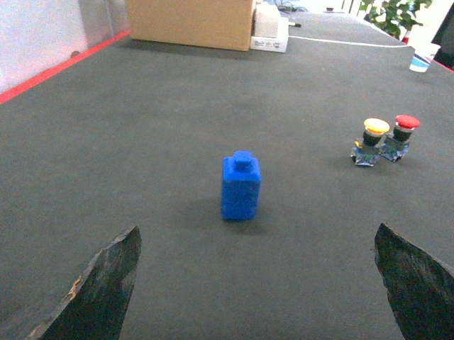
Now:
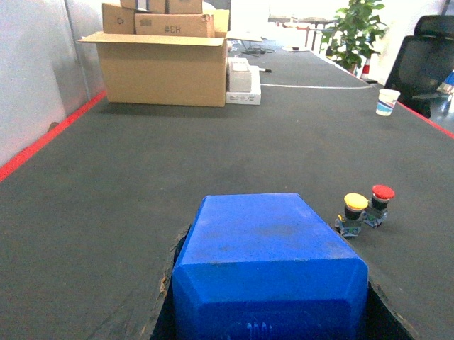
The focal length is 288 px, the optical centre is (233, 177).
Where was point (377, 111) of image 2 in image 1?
[411, 67]
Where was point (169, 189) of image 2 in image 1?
[184, 111]
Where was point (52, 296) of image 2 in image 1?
[63, 181]
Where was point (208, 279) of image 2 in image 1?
moved
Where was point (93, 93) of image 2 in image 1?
[116, 32]
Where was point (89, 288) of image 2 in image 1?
[98, 179]
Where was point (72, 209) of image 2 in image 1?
[87, 119]
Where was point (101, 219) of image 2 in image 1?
[114, 129]
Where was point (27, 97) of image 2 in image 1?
[50, 16]
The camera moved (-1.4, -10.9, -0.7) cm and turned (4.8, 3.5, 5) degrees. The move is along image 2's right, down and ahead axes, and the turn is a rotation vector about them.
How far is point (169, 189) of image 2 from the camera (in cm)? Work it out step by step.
In image 1: (184, 111)
Lens distortion: small
Corrected for the turn = (184, 111) rotated by (-4.8, -3.5, -5) degrees = (162, 141)
Shift in y = 141 − 189 = -48 px
Pixels from centre = 141 − 177 = -36 px
Depth = (focal length × move down − pixels from centre × move ahead) ÷ shift = (288 × (-10.9) − (-36) × (-0.7)) ÷ (-48) = (-3139.2 − 25.2) ÷ (-48) = -3164.4 ÷ (-48) = 65.9 cm
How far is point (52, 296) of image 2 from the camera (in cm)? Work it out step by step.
In image 1: (63, 181)
Lens distortion: small
Corrected for the turn = (63, 181) rotated by (-4.8, -3.5, -5) degrees = (39, 222)
Shift in y = 222 − 296 = -74 px
Pixels from centre = 222 − 177 = 45 px
Depth = (focal length × move down − pixels from centre × move ahead) ÷ shift = (288 × (-10.9) − 45 × (-0.7)) ÷ (-74) = (-3139.2 − (-31.5)) ÷ (-74) = -3107.7 ÷ (-74) = 42.0 cm
